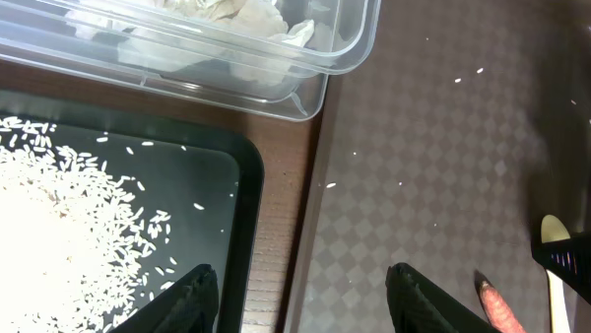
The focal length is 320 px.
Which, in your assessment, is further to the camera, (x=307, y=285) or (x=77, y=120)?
(x=307, y=285)

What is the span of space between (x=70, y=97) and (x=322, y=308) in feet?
0.720

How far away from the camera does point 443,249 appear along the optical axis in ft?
0.862

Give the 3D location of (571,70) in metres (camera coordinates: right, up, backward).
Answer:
(0.272, 0.095, -0.308)

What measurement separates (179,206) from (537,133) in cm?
31.9

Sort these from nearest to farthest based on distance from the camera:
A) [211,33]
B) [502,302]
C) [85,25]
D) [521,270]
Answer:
[211,33] → [85,25] → [502,302] → [521,270]

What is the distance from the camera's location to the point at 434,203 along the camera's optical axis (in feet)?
0.860

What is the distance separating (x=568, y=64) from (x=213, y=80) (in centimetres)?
34.0

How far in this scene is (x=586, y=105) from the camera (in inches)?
12.26

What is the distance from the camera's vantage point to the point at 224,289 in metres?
0.217

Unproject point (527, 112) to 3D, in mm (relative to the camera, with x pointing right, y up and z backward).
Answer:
(216, 50, -292)

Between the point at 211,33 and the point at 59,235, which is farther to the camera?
the point at 59,235

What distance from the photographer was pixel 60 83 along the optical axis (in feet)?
0.641

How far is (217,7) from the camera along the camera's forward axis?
19.2 centimetres

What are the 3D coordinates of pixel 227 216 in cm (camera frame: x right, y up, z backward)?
(-4.7, -3.4, -22.0)

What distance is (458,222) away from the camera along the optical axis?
26.7cm

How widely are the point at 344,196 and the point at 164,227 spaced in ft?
0.419

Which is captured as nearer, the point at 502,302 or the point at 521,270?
the point at 502,302

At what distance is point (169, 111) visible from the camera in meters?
0.212

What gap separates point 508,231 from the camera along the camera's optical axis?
0.281m

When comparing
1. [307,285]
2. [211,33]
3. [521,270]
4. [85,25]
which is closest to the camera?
[211,33]

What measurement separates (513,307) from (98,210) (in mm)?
340

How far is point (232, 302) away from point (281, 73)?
15.4 cm
